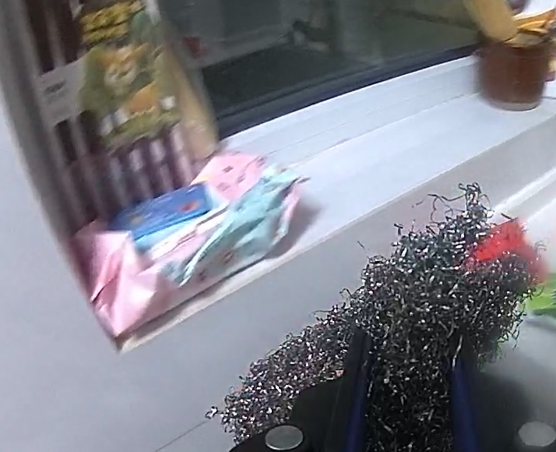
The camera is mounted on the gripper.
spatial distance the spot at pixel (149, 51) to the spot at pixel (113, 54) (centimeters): 3.2
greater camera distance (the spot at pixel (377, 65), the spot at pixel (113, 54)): spot at pixel (377, 65)
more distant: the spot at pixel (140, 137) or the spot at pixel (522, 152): spot at pixel (522, 152)
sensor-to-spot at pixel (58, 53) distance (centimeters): 32.1
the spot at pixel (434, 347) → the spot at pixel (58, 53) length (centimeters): 34.0
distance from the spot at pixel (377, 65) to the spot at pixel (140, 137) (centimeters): 32.0
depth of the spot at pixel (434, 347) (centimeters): 10.3
